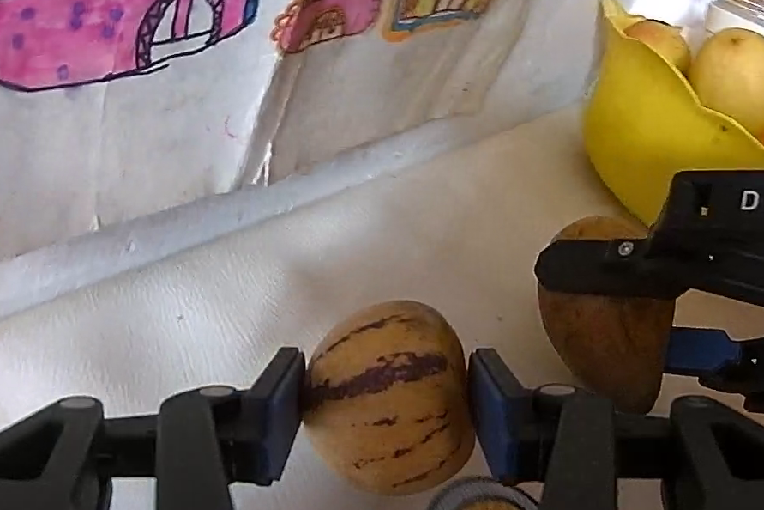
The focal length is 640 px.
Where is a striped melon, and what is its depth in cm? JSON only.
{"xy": [387, 410], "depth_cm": 12.5}
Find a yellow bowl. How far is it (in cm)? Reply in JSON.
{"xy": [648, 128], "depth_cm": 32.8}
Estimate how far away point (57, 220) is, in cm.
13.8
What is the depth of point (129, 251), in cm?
18.0
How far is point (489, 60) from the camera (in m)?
0.307
